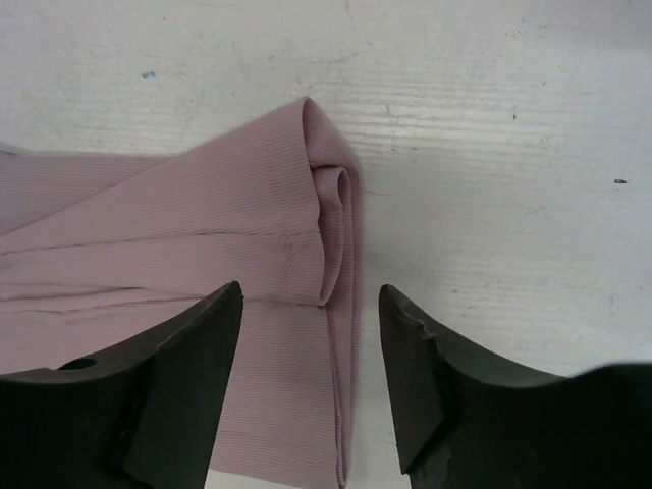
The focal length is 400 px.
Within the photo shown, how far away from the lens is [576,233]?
0.17 metres

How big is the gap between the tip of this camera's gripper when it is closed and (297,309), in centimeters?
6.0

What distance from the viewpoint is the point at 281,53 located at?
7.20 inches

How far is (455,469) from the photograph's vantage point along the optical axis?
0.225 feet

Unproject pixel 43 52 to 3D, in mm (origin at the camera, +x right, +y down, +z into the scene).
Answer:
(-149, -104, 208)

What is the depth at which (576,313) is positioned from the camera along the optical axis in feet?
0.59

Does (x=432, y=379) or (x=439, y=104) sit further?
(x=439, y=104)

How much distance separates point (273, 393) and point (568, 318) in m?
0.15

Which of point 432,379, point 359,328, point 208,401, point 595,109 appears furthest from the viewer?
point 359,328

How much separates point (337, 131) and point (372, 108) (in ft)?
0.06

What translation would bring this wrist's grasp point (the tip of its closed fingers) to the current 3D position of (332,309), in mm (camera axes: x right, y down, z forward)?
(9, 13, 53)

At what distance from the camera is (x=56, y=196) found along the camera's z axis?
22.5 cm

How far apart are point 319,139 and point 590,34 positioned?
0.12 metres

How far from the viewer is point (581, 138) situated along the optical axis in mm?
164

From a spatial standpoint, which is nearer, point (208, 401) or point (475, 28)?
point (208, 401)

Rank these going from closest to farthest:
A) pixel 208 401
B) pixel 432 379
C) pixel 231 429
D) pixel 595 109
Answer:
1. pixel 432 379
2. pixel 208 401
3. pixel 595 109
4. pixel 231 429

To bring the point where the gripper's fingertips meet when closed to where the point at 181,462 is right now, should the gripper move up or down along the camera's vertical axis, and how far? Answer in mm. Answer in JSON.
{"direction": "down", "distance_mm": 31}

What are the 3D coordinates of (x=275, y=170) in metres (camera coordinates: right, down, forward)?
(-0.024, -0.038, 0.192)

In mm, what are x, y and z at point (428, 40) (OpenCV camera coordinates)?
(44, -90, 169)

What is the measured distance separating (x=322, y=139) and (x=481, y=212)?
80 millimetres

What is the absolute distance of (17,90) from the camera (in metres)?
0.22

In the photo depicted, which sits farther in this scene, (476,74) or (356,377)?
(356,377)

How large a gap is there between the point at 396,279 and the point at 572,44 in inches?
4.78

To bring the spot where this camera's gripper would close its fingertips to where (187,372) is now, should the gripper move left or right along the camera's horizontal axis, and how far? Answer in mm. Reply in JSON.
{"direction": "left", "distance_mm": 26}

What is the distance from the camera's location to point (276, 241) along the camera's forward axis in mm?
201

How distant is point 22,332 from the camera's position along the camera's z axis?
25.2cm

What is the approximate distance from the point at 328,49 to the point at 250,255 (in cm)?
10.5
